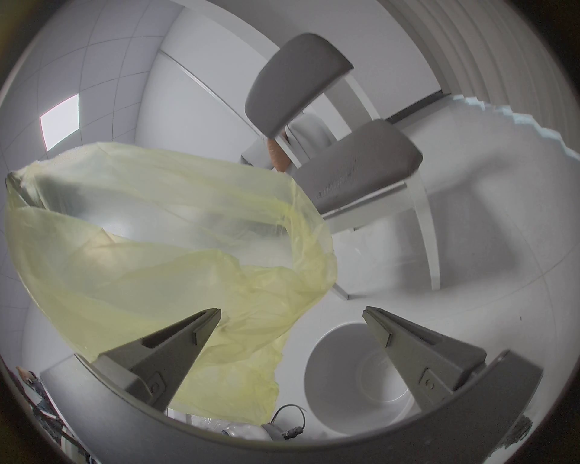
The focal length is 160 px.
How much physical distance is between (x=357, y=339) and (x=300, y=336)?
0.34 m

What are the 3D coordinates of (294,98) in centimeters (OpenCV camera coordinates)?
(1.7, -43.8, 40.9)

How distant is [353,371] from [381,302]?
0.24 metres

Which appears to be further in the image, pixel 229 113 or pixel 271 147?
pixel 229 113

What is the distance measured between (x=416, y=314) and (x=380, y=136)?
0.49 metres

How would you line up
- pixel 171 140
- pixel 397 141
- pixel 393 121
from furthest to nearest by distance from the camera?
1. pixel 171 140
2. pixel 393 121
3. pixel 397 141

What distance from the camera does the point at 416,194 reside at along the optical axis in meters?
0.20

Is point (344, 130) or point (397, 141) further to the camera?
point (344, 130)

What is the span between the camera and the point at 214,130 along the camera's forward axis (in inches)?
67.91

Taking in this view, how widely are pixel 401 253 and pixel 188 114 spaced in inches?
108.33

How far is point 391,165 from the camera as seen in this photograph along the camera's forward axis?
6.58 inches

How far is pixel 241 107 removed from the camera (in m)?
1.50

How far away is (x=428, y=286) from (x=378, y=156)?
44.8 centimetres

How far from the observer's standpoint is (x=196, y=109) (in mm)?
1541

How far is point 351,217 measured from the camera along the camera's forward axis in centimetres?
27.1

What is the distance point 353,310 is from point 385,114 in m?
1.88

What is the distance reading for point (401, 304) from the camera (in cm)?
40.8

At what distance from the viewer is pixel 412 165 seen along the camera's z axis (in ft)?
0.51

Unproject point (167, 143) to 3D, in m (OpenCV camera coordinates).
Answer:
(-2.038, -1.508, 1.958)

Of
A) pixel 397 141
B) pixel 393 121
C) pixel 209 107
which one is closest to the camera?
pixel 397 141

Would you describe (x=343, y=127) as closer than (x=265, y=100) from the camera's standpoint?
No

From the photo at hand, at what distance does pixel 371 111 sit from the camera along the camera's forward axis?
0.37 metres

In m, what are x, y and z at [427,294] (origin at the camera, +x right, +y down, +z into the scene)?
(0.424, 0.187, 0.359)
